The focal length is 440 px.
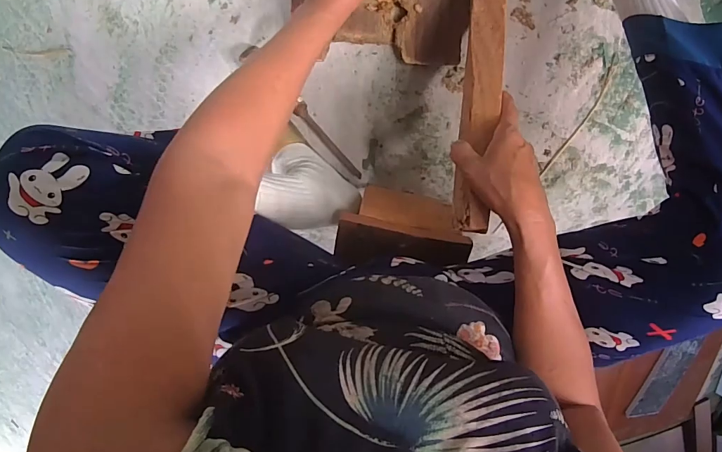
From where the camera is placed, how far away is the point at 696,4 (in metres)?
0.423

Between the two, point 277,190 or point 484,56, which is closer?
point 484,56

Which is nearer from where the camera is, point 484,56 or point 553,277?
point 553,277

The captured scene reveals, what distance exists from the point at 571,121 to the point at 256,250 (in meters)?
0.448

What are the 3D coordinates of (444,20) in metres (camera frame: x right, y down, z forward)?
(0.102, -0.251, 0.487)

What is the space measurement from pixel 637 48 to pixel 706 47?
81 mm

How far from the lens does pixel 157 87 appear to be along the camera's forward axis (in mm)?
569

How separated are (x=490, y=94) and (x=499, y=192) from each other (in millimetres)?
112

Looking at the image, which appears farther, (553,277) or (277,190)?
(277,190)

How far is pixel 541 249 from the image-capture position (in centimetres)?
35.5

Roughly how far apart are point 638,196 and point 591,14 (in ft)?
0.971

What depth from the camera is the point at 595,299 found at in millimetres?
363

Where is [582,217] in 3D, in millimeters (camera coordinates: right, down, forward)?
(339, -5, 608)

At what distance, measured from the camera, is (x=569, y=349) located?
0.354 m

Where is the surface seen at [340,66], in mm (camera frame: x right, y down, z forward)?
(-29, -207, 541)

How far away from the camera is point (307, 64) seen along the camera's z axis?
0.373 meters

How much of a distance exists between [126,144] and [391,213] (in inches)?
12.95

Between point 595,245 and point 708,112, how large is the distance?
17.0cm

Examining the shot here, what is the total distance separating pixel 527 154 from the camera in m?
0.381

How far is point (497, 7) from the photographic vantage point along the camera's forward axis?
1.360ft

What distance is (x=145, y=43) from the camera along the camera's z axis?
0.535 metres
